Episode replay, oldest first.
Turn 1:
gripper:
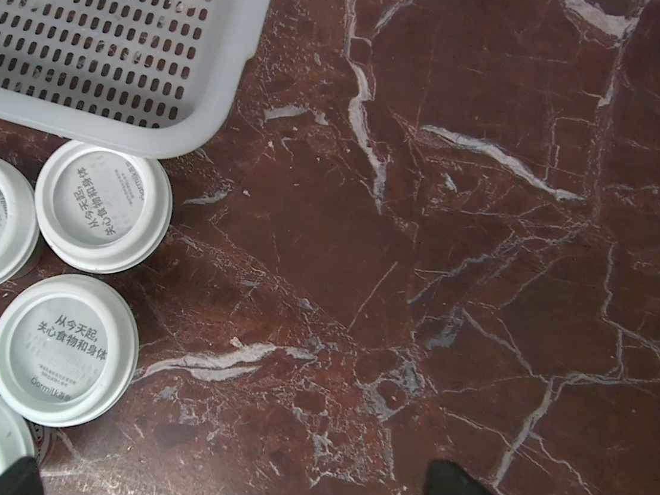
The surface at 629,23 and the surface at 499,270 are twenty-three centimetres apart.
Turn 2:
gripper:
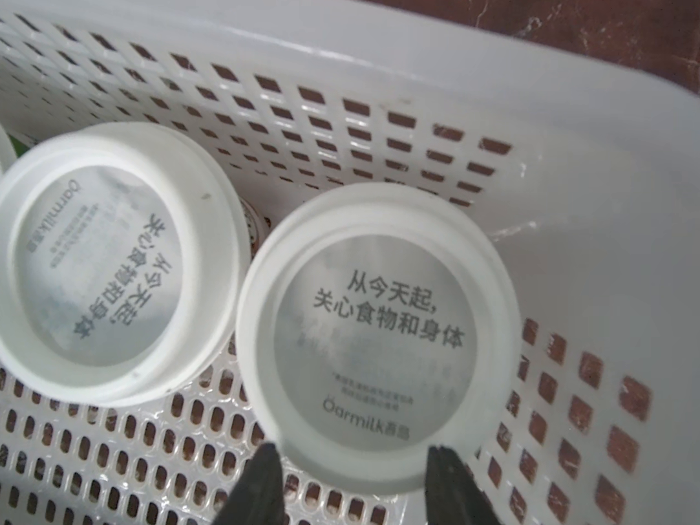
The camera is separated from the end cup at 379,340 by eleven centimetres.
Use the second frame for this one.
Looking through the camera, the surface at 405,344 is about eleven centimetres away.
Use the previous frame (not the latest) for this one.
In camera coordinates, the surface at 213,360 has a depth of twenty-seven centimetres.
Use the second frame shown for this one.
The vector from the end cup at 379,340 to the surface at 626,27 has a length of sixteen centimetres.
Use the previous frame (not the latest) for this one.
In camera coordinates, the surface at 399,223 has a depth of thirty-two centimetres.
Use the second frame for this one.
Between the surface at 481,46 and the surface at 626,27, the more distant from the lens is the surface at 626,27.
